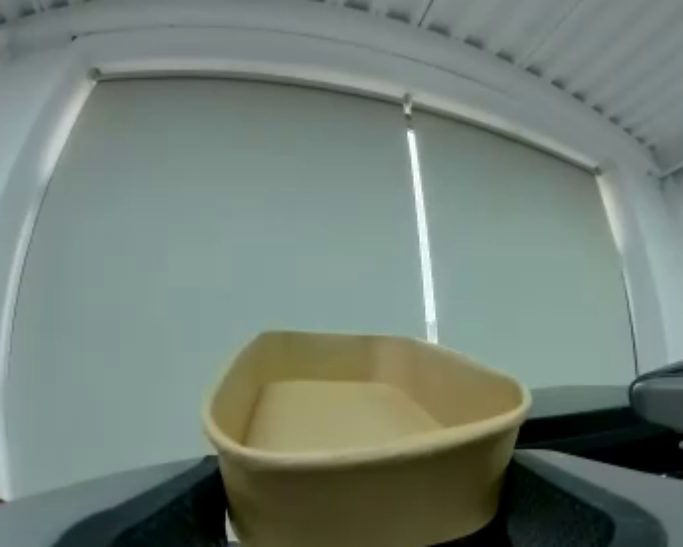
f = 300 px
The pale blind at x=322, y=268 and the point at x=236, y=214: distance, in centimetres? 40.7 centimetres or so.
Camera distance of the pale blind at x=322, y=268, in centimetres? Approximately 119.4 centimetres.
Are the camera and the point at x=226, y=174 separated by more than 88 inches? no
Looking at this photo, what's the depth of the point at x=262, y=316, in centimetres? About 108.8 centimetres.
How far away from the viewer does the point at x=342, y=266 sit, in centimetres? Close to 121.5 centimetres.
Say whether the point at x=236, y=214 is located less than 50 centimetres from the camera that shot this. no
